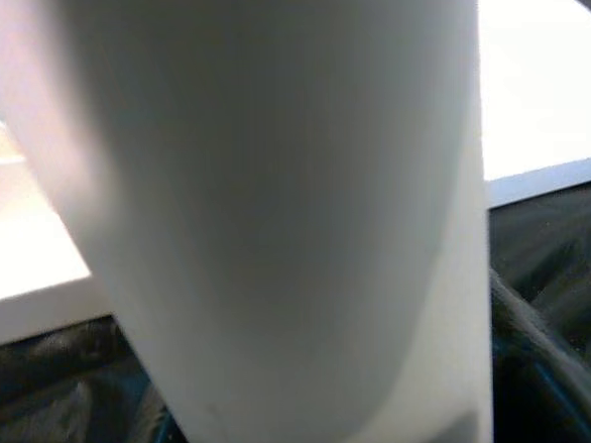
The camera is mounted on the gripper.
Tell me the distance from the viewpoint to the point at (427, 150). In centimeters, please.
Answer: Approx. 5.0 centimeters
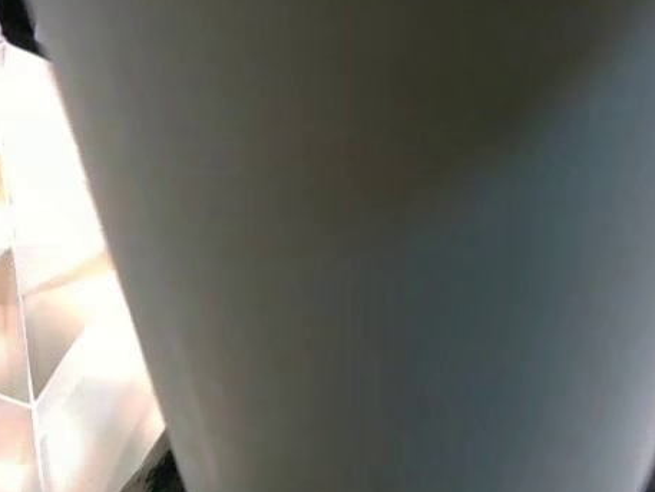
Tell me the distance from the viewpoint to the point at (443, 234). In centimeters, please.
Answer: Approx. 4.8 centimeters
